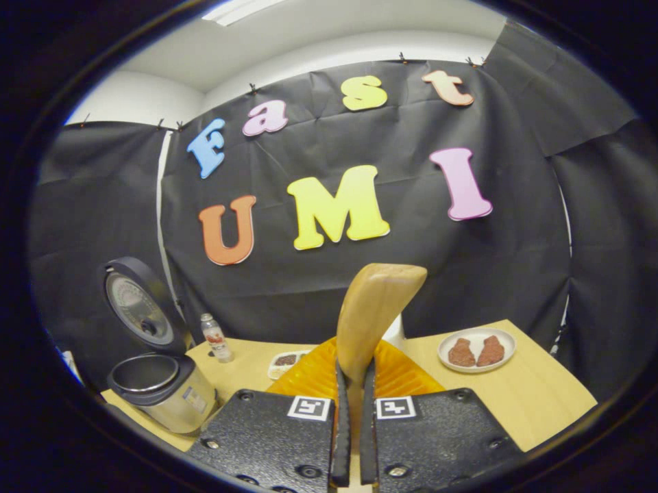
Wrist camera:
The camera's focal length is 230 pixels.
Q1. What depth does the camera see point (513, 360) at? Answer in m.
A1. 0.311 m

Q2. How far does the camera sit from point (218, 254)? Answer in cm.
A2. 86.9 cm

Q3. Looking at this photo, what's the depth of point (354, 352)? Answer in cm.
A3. 9.7 cm

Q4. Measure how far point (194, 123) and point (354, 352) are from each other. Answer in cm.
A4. 142.0 cm

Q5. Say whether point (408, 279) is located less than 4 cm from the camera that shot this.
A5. no

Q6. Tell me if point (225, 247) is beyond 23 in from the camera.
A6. yes

